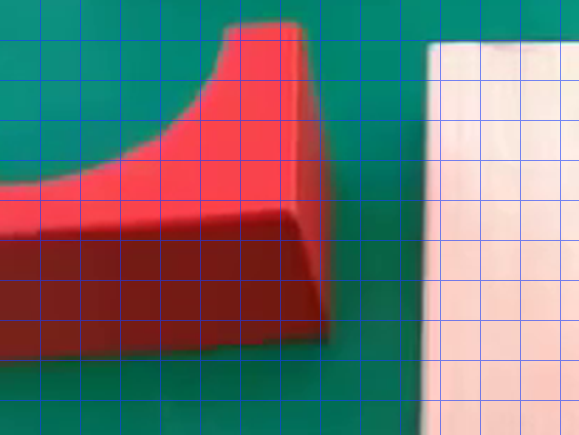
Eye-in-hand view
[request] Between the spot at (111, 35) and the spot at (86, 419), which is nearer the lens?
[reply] spot at (86, 419)
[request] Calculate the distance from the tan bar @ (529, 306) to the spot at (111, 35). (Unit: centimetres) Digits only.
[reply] 9.2
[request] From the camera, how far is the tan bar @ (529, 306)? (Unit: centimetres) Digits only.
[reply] 9.9
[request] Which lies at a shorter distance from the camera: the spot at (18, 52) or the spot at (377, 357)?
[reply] spot at (377, 357)
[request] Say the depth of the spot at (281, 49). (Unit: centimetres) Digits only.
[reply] 11.4
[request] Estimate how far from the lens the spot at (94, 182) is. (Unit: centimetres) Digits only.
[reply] 10.7
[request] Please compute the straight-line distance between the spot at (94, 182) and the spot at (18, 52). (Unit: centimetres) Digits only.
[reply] 6.5
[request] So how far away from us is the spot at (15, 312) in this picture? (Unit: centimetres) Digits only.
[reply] 11.9
